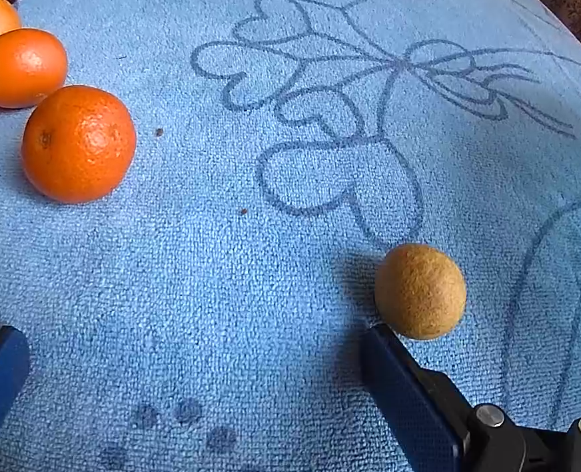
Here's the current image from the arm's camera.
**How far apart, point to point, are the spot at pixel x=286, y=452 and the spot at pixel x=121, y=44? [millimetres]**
185

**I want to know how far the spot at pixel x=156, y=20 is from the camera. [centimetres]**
18.4

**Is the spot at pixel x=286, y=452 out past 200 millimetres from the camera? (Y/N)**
N.

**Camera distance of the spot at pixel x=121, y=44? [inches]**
6.7

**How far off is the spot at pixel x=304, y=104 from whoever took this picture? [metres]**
0.161

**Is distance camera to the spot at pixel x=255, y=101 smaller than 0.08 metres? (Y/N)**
N.

